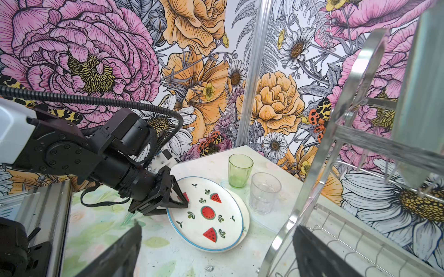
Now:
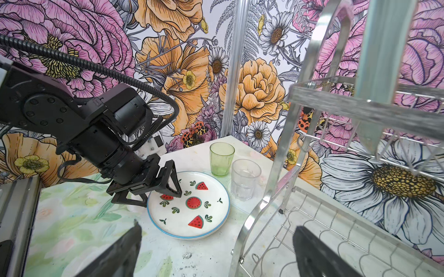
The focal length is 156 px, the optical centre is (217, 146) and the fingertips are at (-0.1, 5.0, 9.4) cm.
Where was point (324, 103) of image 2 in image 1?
[373, 145]
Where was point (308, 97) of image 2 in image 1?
[356, 137]
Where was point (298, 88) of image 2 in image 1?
[344, 127]
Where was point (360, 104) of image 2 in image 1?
[413, 151]
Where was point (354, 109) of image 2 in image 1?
[407, 154]
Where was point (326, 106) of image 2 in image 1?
[375, 148]
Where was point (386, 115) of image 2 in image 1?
[441, 164]
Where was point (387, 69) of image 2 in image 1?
[440, 116]
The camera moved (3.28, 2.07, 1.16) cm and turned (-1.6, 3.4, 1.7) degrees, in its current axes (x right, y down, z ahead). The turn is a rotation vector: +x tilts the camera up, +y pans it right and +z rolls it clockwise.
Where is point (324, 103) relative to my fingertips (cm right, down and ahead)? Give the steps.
Match in image 1: (373, 145)
Lens distortion: small, but non-square pixels can throw off triangulation
Depth by eye ≈ 11.1 cm
Right of the camera ≈ 7.6 cm
Down from the camera ≈ -2.9 cm
From the fingertips = (right, down, depth) - fingertips = (7.6, -2.9, 11.1) - (-0.1, 5.0, 9.4) = (7.7, -7.9, 1.7) cm
Is that point where the fingertips would close? no
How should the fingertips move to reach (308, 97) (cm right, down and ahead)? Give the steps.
Match in image 1: (356, 137)
Lens distortion: small, but non-square pixels can throw off triangulation
Depth by eye ≈ 11.7 cm
Right of the camera ≈ 6.9 cm
Down from the camera ≈ -3.5 cm
From the fingertips = (right, down, depth) - fingertips = (6.9, -3.5, 11.7) - (-0.1, 5.0, 9.4) = (7.0, -8.5, 2.3) cm
Is that point where the fingertips would close? no
